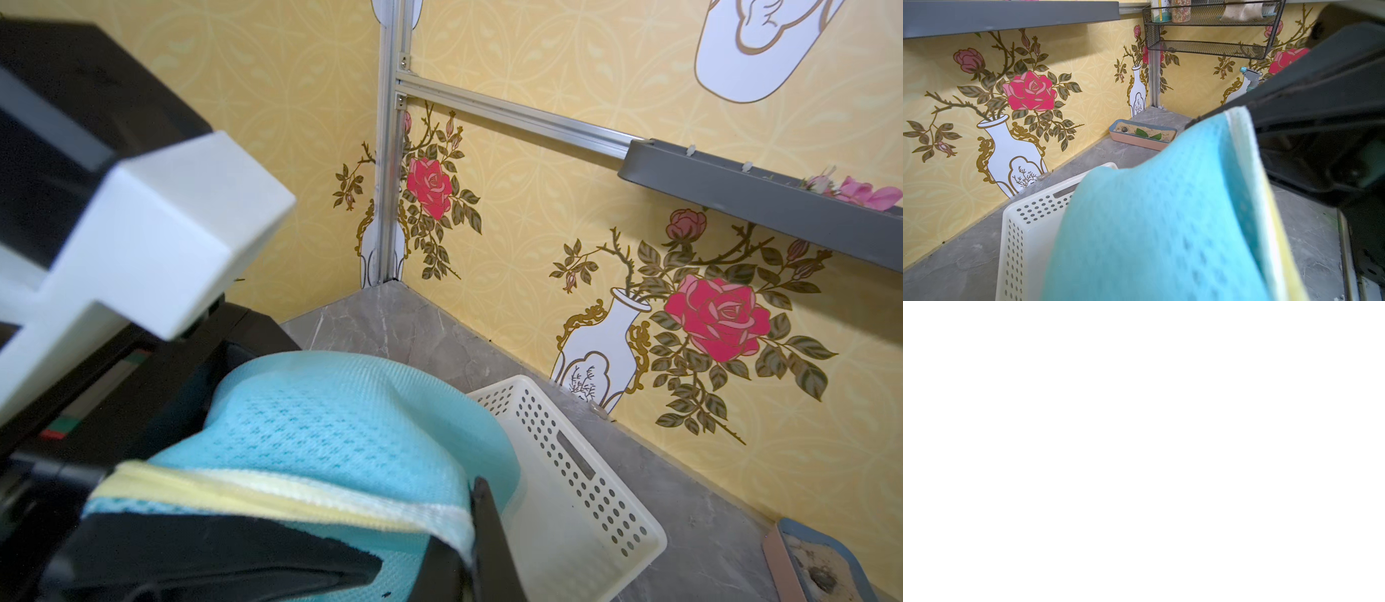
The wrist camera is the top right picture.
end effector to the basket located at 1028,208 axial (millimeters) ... 223
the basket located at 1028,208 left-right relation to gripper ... left
